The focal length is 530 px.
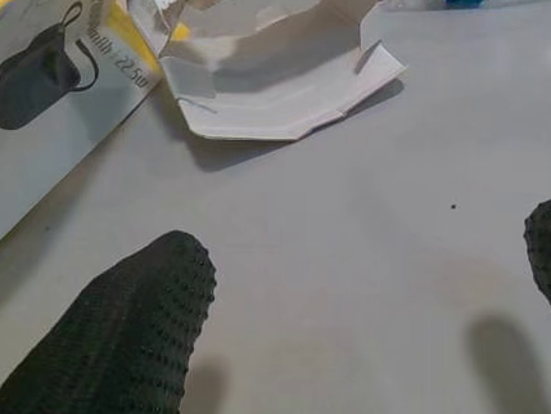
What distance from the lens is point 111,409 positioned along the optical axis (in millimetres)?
65

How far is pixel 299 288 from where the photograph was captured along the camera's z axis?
149mm

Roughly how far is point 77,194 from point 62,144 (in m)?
0.025

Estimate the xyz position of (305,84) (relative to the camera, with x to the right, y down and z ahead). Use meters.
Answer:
(0.013, -0.055, 0.234)

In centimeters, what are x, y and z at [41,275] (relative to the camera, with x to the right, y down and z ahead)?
(-8.0, 2.4, 18.8)

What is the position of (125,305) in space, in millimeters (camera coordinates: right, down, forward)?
(-20, 13, 73)

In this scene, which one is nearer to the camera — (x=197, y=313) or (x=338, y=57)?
(x=197, y=313)

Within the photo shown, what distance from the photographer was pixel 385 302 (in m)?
0.137

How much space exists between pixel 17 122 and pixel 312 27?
0.133 metres

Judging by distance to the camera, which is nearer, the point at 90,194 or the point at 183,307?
the point at 183,307

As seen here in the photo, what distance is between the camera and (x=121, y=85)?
0.874 ft

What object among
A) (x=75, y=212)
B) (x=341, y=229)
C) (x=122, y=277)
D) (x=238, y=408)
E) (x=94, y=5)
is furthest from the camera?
(x=94, y=5)

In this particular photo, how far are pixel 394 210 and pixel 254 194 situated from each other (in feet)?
0.171

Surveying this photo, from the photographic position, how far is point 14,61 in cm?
21.2

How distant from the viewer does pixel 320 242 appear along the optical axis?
6.34 inches

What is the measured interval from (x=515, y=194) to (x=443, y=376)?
0.066 m

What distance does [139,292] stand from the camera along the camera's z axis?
2.97 inches

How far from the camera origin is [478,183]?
0.531 ft

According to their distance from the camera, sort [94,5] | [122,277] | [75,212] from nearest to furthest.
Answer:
[122,277]
[75,212]
[94,5]

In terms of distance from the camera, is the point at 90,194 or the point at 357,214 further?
the point at 90,194

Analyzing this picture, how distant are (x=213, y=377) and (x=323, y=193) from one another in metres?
0.072

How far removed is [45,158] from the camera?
8.76 inches

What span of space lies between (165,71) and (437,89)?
0.109 m
